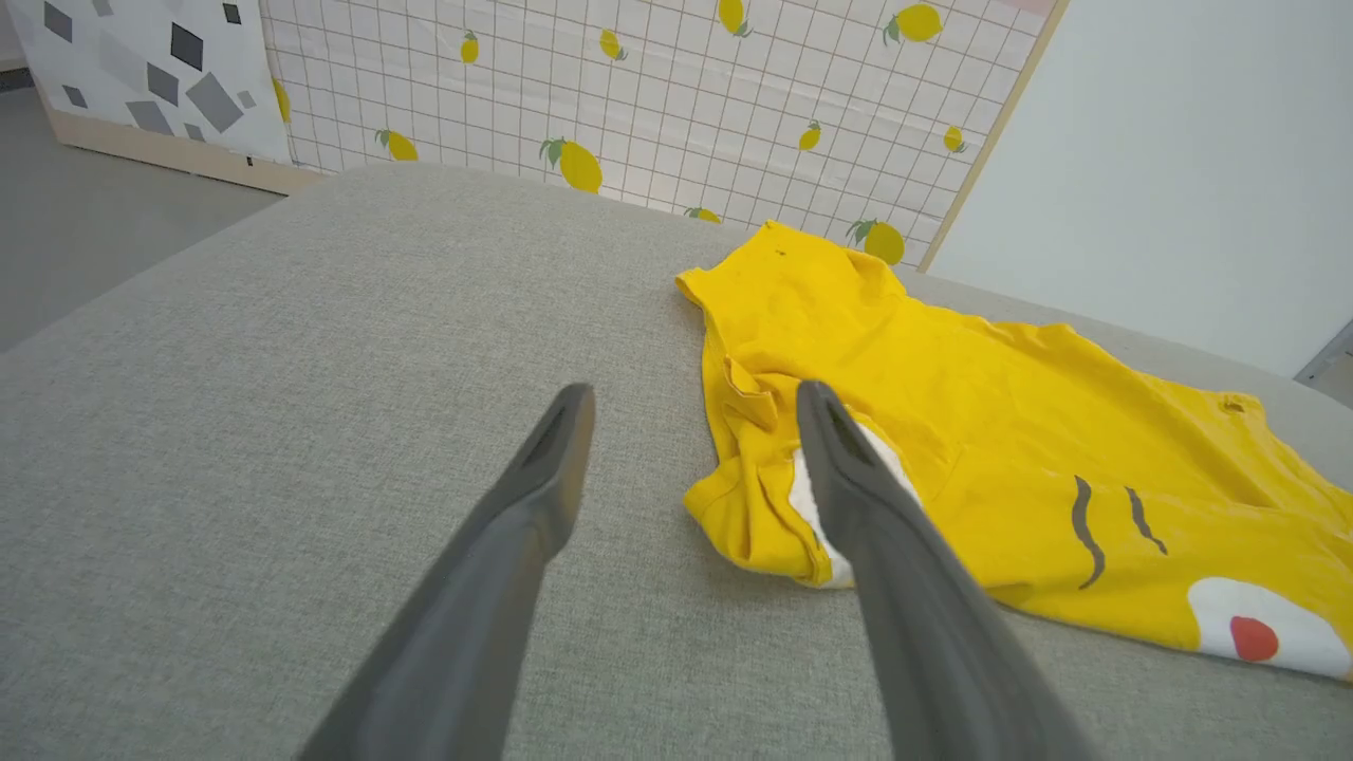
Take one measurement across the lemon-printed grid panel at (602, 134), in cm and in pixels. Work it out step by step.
True span ≈ 125.9 cm
Endpoints: (288, 134), (992, 134)
Span in pixels = 992 − 288 = 704 px
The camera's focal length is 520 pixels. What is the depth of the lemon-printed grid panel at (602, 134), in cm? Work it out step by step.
Depth = focal length × true span / span in pixels = 520 × 125.9 / 704 = 93.0 cm
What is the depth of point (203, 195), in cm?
99.7
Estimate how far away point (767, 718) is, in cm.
17.0
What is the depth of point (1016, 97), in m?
0.797
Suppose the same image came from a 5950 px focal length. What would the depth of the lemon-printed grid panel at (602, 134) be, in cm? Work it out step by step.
Depth = focal length × true span / span in pixels = 5950 × 125.9 / 704 = 1064.1 cm
